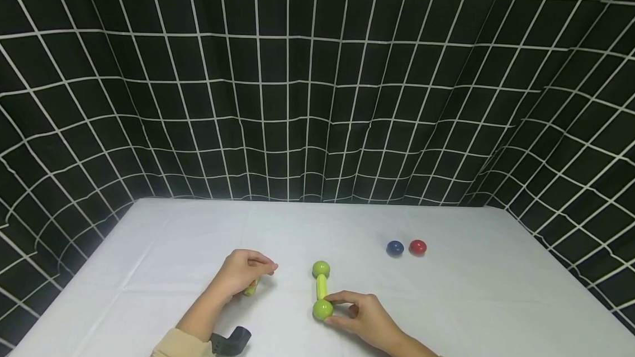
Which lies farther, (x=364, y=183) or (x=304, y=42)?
(x=364, y=183)

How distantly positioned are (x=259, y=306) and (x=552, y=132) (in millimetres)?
763

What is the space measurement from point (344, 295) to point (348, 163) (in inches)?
13.21

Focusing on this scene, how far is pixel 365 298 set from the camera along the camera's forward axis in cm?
41.9

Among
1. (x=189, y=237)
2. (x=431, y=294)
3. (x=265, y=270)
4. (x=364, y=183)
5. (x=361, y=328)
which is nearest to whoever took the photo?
(x=361, y=328)

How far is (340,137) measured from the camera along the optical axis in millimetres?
596

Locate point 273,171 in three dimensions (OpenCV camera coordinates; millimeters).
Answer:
(-109, -20, 645)

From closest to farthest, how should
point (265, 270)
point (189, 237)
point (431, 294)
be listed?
1. point (265, 270)
2. point (431, 294)
3. point (189, 237)

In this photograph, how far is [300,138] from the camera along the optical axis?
23.77 inches

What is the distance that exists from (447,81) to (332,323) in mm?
543

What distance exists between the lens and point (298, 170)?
65.7 cm

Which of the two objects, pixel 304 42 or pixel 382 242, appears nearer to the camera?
pixel 304 42

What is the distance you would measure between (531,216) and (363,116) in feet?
1.700

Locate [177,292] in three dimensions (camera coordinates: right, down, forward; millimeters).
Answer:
(-256, 230, 474)

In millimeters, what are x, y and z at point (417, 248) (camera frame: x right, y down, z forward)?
(215, 166, 582)

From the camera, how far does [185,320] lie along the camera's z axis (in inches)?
13.80

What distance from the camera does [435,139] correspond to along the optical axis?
0.641m

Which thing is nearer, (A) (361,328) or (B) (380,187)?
(A) (361,328)

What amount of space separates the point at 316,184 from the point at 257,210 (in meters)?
0.169

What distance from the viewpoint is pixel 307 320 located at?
45.1 centimetres

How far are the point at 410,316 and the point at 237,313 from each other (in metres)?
0.298

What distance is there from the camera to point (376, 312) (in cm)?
40.7

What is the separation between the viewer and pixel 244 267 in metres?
0.416
